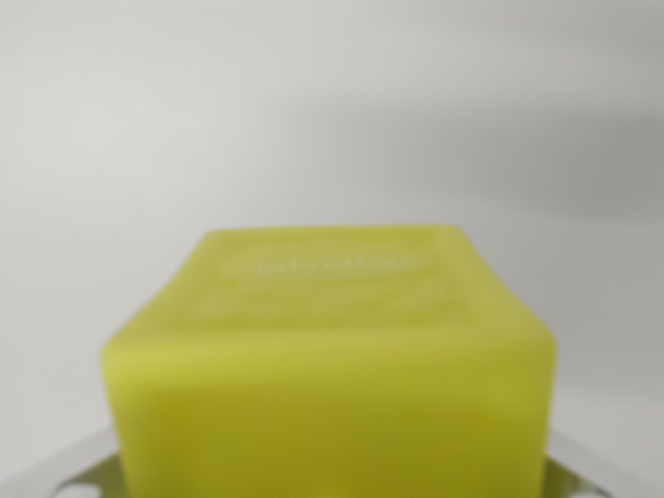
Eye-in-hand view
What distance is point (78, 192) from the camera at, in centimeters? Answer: 33.0 cm or so.
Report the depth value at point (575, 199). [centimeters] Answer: Approximately 32.7 cm.
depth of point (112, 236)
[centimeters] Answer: Around 33.8 cm.
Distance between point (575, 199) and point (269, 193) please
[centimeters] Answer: They're about 19.0 cm apart.
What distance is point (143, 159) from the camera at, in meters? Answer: Approximately 0.323 m.
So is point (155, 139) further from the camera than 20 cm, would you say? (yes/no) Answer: Yes.
